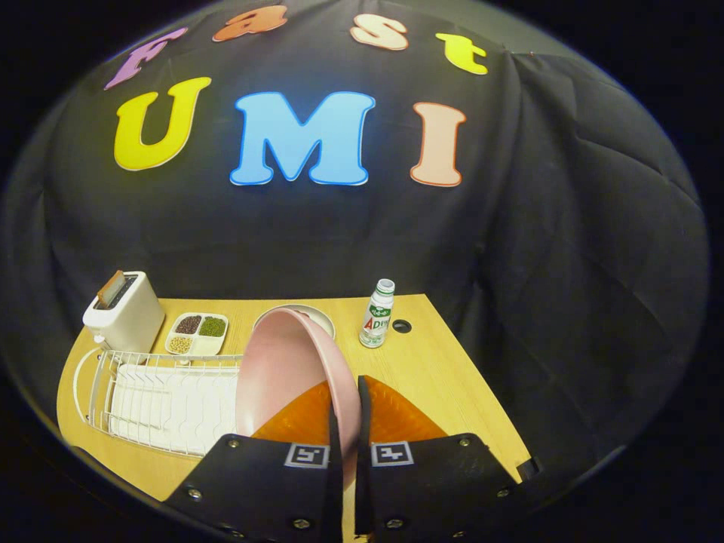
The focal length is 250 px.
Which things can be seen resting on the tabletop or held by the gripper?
A toaster, a divided tray of small items, a wire dish rack, a white bottle, a pale round dish and a pink bowl are in view.
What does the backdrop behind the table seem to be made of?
It seems to be made of black fabric.
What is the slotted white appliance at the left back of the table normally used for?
It is used for toasting slices of bread.
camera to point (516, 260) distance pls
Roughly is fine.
69 cm
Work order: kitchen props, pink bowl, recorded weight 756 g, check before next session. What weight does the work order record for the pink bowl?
756 g
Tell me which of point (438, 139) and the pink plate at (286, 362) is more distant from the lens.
point (438, 139)
